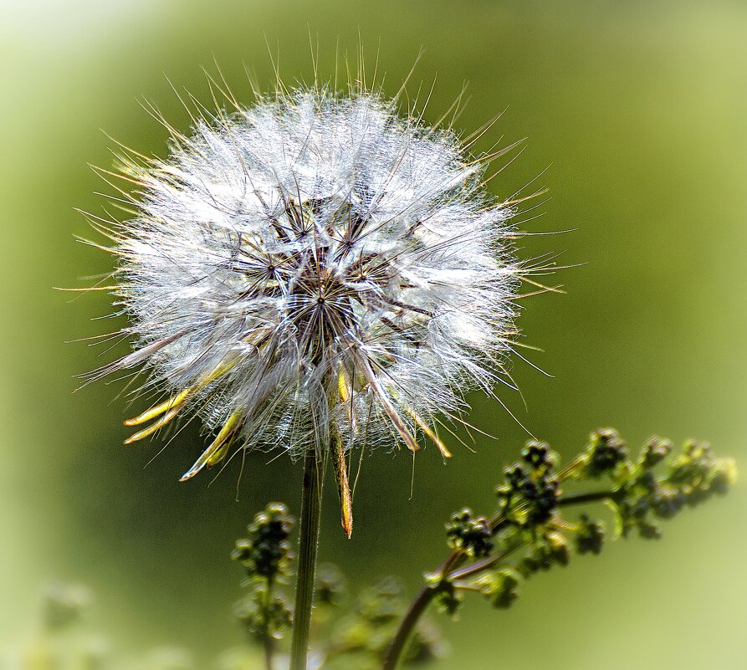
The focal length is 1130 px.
Question: Grasp planning: width of the dandelion seed @ 313,277? (Unit: inches) Digits only.
Answer: 2.0

Question: Quick one: depth of the dandelion seed @ 313,277? (Unit: inches) Digits only.
Answer: 5.5

